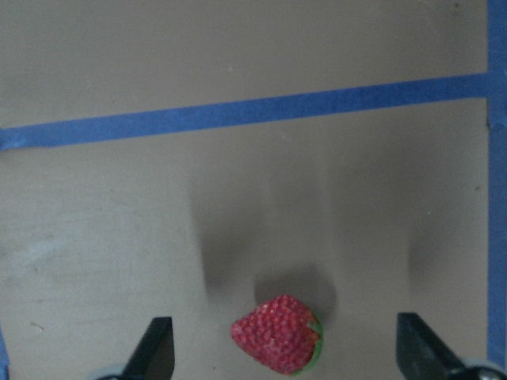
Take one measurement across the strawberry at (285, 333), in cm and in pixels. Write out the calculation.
True span ≈ 3.1 cm
Edge pixels: (252, 357), (314, 315)
Apparent span = √((314 - 252)² + (357 - 315)²) = 75 px
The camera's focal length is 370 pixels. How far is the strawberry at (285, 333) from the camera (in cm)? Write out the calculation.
Distance = focal length × true span / apparent span = 370 × 3.1 / 75 = 15.3 cm
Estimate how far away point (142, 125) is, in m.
0.155
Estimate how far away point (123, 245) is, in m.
0.164
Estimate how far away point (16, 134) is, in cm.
15.3
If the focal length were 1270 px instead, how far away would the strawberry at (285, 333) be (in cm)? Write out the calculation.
Distance = focal length × true span / apparent span = 1270 × 3.1 / 75 = 52.5 cm
